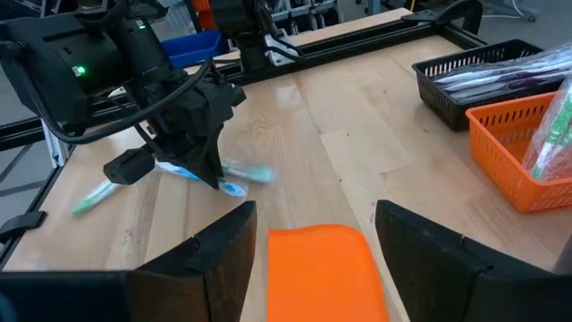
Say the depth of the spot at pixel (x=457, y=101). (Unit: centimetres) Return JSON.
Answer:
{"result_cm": 33.3}
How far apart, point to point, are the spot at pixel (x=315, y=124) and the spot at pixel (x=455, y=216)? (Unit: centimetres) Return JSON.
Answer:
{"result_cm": 22.4}
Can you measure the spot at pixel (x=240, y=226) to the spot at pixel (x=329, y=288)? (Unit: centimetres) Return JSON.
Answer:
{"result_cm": 20.1}
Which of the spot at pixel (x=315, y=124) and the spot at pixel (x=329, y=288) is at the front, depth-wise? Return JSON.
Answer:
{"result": "spot at pixel (x=329, y=288)"}
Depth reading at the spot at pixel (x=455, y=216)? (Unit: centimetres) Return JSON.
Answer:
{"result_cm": 28.2}
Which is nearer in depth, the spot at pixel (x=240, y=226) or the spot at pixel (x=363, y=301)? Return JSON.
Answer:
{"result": "spot at pixel (x=240, y=226)"}
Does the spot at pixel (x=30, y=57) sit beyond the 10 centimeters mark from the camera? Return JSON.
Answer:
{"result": true}
